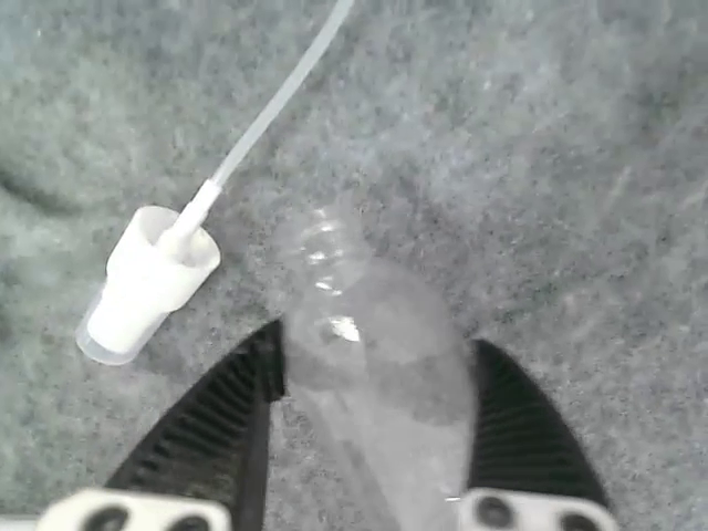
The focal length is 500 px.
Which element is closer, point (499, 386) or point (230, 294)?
point (499, 386)

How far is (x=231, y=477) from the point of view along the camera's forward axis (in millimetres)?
86

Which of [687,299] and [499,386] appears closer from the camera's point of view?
[499,386]

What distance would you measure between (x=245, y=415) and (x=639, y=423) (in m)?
0.14

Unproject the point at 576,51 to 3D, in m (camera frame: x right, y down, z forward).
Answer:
(0.056, -0.057, 0.133)

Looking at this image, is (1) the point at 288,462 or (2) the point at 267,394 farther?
(1) the point at 288,462

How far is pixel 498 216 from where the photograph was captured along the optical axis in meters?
0.15

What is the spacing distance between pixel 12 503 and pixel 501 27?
224mm

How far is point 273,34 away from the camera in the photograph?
12.9 cm

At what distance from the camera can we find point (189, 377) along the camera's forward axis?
161mm

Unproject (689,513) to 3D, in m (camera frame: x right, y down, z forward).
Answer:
(0.122, 0.093, 0.186)

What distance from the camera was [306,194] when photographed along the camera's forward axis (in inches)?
5.61

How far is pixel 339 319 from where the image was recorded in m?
0.14

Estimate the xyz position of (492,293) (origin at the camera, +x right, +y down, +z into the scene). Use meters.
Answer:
(0.040, 0.008, 0.154)

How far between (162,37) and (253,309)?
0.08m

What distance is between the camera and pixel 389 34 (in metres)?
0.13

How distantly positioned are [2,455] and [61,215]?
92mm

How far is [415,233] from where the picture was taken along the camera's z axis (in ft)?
0.48

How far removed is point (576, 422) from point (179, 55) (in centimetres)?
16.7

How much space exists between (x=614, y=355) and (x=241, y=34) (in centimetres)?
14.8

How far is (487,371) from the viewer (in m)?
0.12
